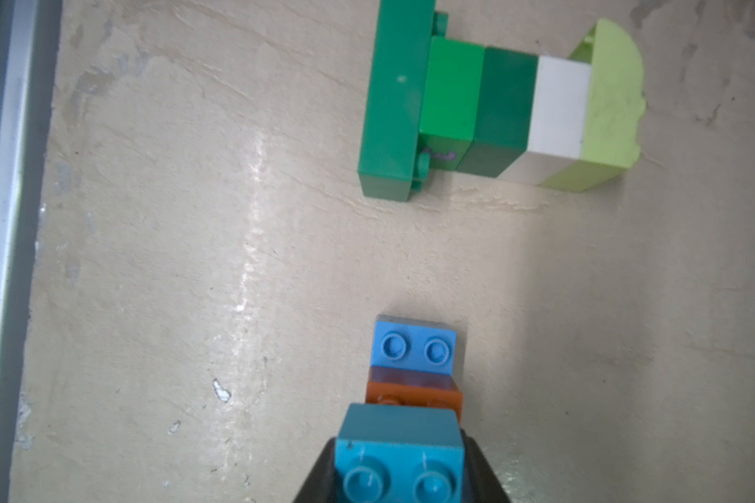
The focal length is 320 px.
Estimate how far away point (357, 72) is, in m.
0.139
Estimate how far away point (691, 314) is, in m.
0.148
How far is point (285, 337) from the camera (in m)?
0.138
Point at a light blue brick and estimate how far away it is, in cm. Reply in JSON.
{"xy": [398, 459], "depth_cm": 7.7}
